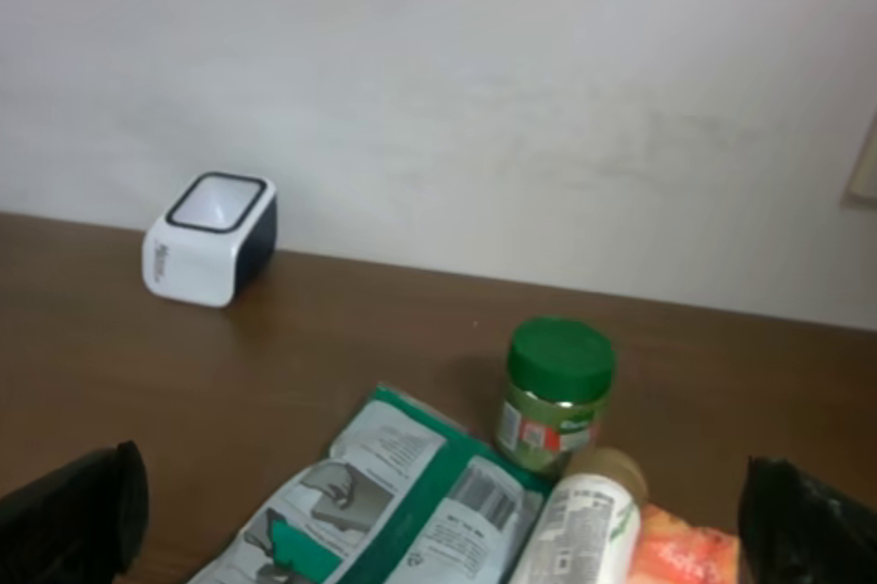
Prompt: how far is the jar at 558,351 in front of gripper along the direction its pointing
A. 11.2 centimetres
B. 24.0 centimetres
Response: B.

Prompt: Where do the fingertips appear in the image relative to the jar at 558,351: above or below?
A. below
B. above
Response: A.

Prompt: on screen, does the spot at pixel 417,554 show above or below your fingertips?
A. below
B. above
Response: A.

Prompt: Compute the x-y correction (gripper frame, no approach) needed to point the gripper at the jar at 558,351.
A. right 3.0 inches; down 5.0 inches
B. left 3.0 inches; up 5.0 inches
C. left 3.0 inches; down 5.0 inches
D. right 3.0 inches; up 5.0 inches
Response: A.

